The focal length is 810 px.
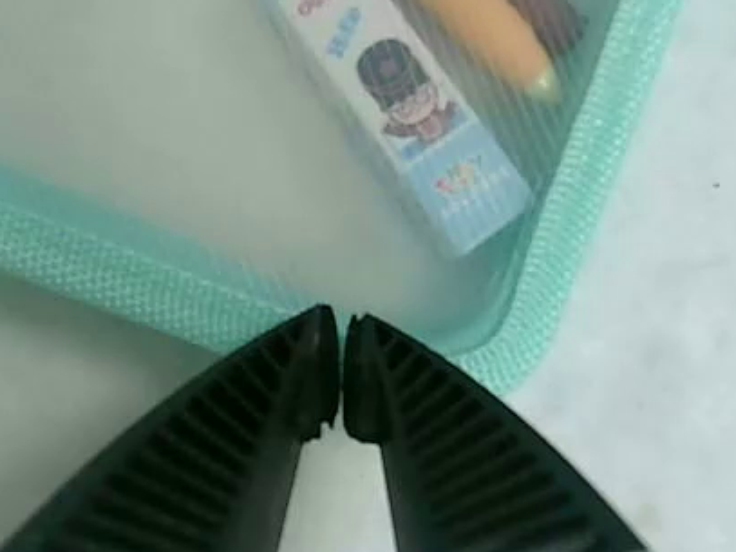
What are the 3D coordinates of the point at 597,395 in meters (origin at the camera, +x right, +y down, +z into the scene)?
(0.043, 0.022, 0.153)

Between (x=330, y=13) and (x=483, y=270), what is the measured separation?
0.054m

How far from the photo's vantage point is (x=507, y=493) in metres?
0.095

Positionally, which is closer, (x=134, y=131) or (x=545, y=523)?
(x=545, y=523)

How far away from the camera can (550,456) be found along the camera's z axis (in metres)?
0.100

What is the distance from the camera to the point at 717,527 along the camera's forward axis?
15.2 cm

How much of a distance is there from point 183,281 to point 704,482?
0.102 meters

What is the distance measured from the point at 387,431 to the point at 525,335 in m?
0.039

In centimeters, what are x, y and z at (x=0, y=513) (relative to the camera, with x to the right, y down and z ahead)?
(-6.4, 4.1, 14.6)

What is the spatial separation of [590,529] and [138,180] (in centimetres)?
10.3

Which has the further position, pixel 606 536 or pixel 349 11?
pixel 349 11

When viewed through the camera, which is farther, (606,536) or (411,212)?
(411,212)

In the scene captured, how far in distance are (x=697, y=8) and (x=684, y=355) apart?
69mm

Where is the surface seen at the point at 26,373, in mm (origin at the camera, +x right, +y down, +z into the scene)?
(-61, 17, 148)

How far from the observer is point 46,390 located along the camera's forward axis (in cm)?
14.8

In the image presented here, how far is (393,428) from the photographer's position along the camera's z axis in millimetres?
108

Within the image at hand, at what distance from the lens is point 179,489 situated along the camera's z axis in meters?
0.096

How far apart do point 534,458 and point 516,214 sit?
0.052 m

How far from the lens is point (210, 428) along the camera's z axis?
4.20 inches

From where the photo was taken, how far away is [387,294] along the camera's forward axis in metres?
0.152

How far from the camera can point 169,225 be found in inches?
6.01
